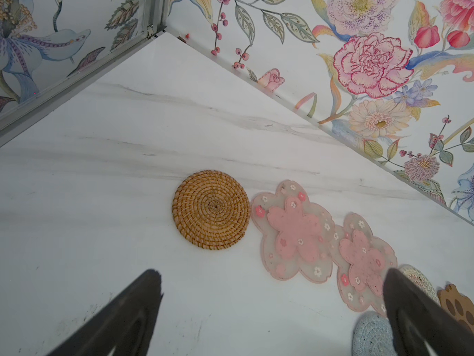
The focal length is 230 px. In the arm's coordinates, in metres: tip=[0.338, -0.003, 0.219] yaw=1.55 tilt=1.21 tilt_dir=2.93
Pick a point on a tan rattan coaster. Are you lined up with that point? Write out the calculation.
Tan rattan coaster: at (209, 204)
Going straight down, the gripper lands at: (178, 332)
Error right in the picture ≈ 0.010 m
Error up in the picture ≈ 0.133 m
Picture right, in the arm's axes = (cos(yaw), sin(yaw)) = (cos(1.55), sin(1.55)) = (0.021, 1.000)
Picture up, in the arm's axes = (-sin(yaw), cos(yaw)) = (-1.000, 0.021)
Move = error right · picture right + error up · picture up = 0.010 · (0.021, 1.000) + 0.133 · (-1.000, 0.021) = (-0.133, 0.013) m
Target = tip + move = (0.338, -0.003) + (-0.133, 0.013) = (0.205, 0.010) m
Distance to move = √((-0.133)² + 0.013²) = 0.134 m
Lined up (within 0.02 m)? 0.134 ≥ 0.02, so no
